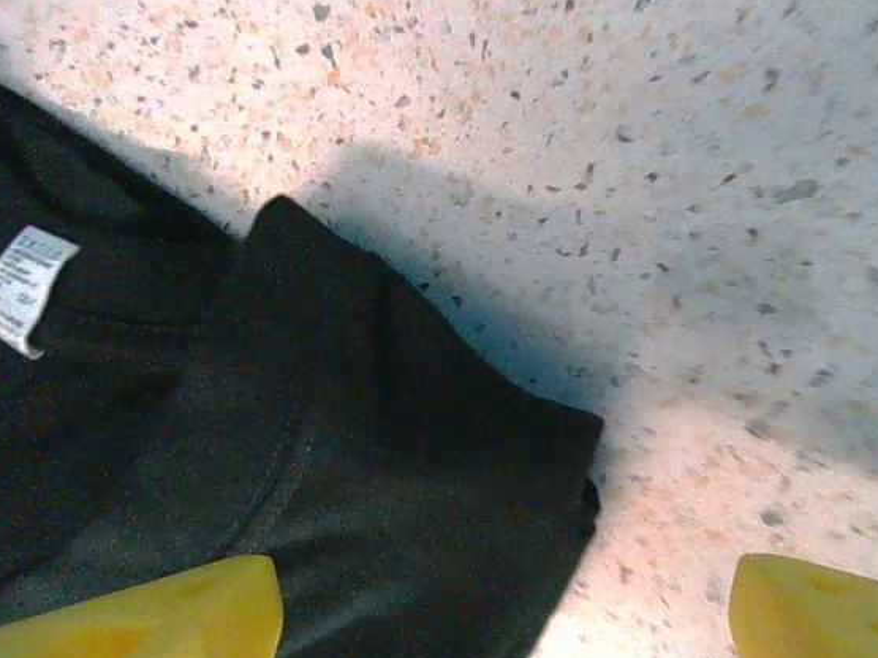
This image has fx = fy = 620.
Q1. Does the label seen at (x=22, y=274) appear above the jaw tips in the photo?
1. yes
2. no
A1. 1

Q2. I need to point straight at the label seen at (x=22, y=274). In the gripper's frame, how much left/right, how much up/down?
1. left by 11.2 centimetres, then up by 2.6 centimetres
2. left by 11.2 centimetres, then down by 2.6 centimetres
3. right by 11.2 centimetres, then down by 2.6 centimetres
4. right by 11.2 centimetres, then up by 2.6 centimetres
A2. 1

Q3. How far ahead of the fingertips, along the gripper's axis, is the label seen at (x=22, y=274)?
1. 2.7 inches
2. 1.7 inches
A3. 1

